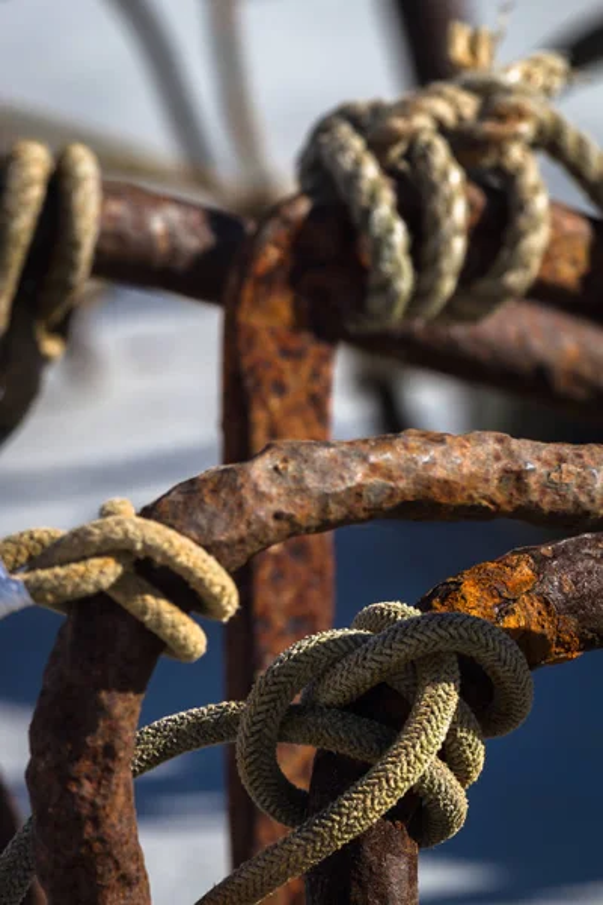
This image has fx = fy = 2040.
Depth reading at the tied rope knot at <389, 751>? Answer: 0.441 m
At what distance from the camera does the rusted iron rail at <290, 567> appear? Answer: 0.643 m
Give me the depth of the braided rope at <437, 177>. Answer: 0.679 m
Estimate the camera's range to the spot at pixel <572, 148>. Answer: 0.739 m
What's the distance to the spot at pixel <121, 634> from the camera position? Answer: 0.448 m
